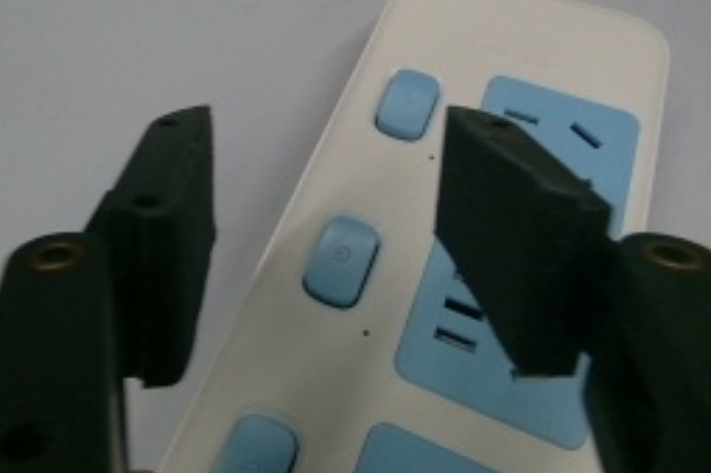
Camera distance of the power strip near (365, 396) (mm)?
~109 mm

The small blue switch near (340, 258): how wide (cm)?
~1.2 cm

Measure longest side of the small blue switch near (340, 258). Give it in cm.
~1.9 cm

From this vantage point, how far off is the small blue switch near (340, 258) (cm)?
~12.4 cm

